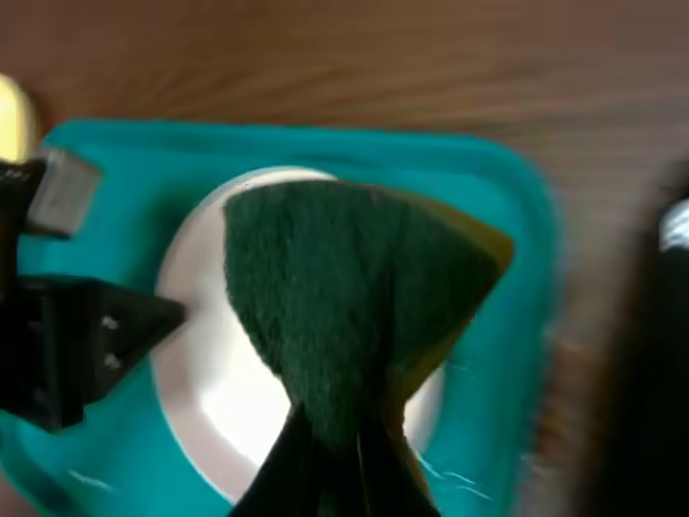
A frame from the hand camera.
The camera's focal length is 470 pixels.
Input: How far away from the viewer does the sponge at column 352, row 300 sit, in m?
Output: about 0.099 m
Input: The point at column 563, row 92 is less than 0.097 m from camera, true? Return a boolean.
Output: false
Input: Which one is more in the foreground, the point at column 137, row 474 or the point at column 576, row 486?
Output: the point at column 576, row 486
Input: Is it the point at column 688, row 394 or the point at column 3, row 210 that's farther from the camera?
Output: the point at column 3, row 210
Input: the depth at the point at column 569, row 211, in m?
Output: about 0.208 m
